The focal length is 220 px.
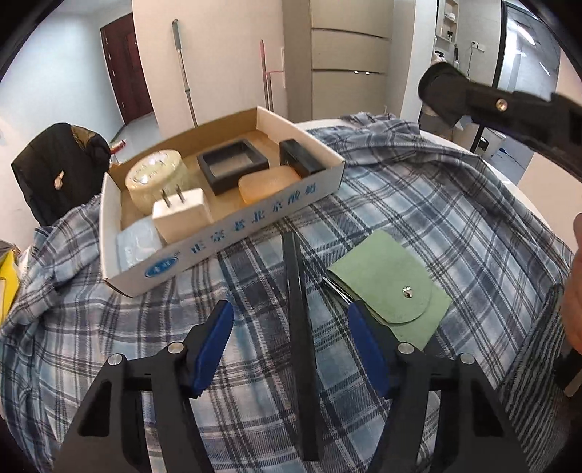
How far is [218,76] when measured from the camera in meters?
1.100

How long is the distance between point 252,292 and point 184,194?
9.7cm

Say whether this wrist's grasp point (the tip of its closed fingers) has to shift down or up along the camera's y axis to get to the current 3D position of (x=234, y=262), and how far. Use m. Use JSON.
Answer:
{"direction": "up", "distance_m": 0.021}

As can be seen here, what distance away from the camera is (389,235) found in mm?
187

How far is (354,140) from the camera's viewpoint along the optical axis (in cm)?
27.6

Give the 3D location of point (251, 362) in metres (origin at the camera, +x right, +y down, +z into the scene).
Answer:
(-0.026, 0.079, 0.135)

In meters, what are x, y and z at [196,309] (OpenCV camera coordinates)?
(-0.073, 0.049, 0.159)

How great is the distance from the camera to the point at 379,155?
10.51 inches

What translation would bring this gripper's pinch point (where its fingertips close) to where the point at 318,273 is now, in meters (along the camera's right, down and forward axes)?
(0.022, -0.012, 0.047)

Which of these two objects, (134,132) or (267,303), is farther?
(134,132)

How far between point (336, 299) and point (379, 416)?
95 mm

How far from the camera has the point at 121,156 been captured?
1.992 m

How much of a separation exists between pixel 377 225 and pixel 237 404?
0.638 ft

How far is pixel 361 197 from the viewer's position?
0.758 feet

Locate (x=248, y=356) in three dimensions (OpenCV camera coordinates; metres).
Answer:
(-0.028, 0.076, 0.138)

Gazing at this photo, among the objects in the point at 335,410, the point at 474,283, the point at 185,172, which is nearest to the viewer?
the point at 335,410

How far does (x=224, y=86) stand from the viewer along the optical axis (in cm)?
117.4

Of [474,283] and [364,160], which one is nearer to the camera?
[474,283]

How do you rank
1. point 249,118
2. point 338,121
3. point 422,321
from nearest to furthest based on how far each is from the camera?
point 422,321
point 249,118
point 338,121

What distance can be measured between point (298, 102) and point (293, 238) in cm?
141.9

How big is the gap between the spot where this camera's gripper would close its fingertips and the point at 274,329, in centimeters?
3.3

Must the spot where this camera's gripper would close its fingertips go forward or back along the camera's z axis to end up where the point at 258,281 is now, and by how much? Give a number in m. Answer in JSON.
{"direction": "forward", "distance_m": 0.043}

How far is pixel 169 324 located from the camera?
0.150 m

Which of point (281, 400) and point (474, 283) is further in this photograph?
point (474, 283)

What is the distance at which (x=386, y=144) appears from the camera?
0.251 m

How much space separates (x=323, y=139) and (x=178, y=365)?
30.9 cm

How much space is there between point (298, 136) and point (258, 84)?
4.667 feet
